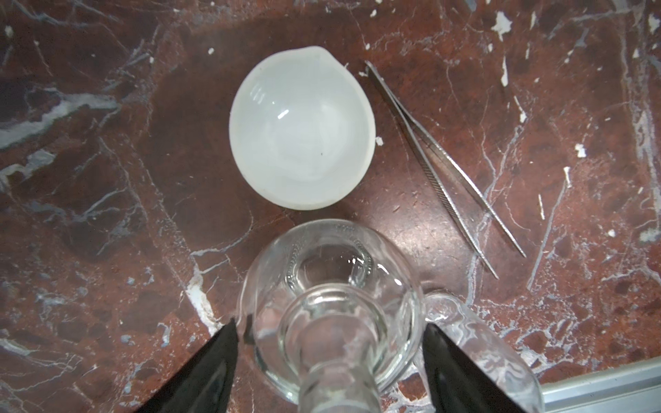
Estimate the little white dish's real width, not how big it looks in the image.
Approximately 2.6 inches
